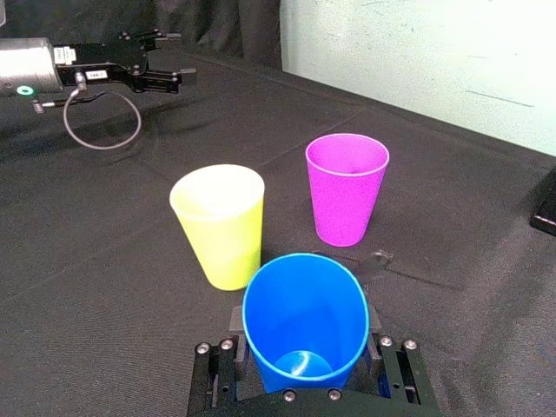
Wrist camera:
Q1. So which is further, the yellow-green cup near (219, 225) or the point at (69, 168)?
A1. point at (69, 168)

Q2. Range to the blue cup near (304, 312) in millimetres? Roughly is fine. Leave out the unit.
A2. 187

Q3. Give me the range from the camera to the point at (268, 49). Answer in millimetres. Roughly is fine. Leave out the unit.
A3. 891

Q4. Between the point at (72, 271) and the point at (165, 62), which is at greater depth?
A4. point at (165, 62)

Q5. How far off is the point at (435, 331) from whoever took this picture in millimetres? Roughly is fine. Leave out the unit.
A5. 235

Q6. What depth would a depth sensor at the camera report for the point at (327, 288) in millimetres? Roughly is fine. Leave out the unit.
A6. 176

